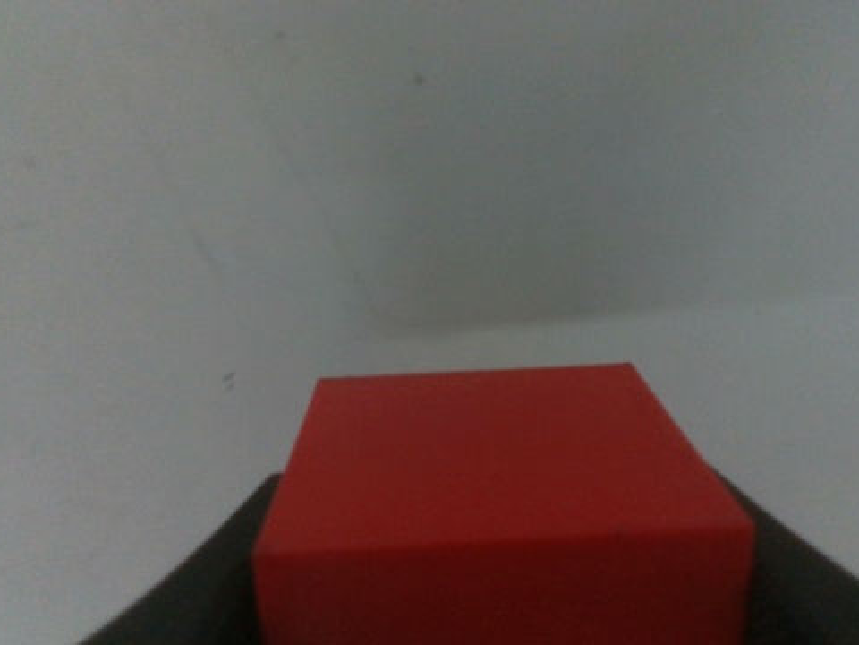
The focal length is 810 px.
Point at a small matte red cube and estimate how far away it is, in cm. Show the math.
Position in the image: (503, 507)
Endpoints: (272, 504), (736, 504)
Size in pixels = 736 − 272 = 464 px
Physical size ≈ 5.7 cm
Distance from the camera = focal length × physical size ÷ size in pixels = 810 × 5.7 ÷ 464 = 10.0 cm
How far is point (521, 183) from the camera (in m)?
0.175
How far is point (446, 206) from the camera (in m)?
0.174
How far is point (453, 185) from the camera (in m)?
0.174
